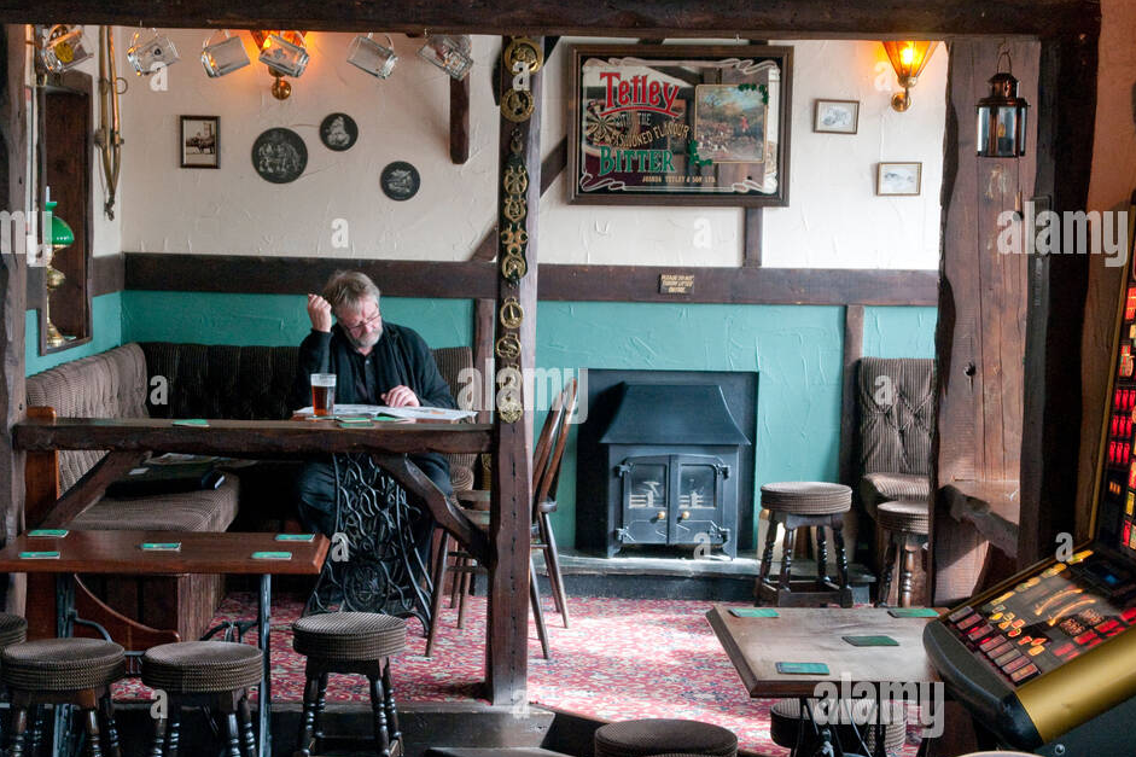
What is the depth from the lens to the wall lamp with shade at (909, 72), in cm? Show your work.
Edges: (905, 40), (905, 111)
Actual span parallel to the image plane: about 37.4 cm
Span in pixels = 111 - 40 = 71 px
Focal length: about 1570 px
Distance = focal length * actual span / span in pixels = 1570 * 37.4 / 71 = 827.0 cm
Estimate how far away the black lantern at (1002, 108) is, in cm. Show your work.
Edges: (1003, 43), (1001, 158)
Actual span parallel to the image plane: about 30.0 cm
Span in pixels = sqrt((1003 - 1001)^2 + (158 - 43)^2) = 115 px
Distance = focal length * actual span / span in pixels = 1570 * 30.0 / 115 = 409.6 cm
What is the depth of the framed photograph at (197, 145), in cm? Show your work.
Edges: (199, 115), (199, 168)
Actual span parallel to the image plane: about 29.1 cm
Span in pixels = 168 - 115 = 53 px
Distance = focal length * actual span / span in pixels = 1570 * 29.1 / 53 = 862.0 cm
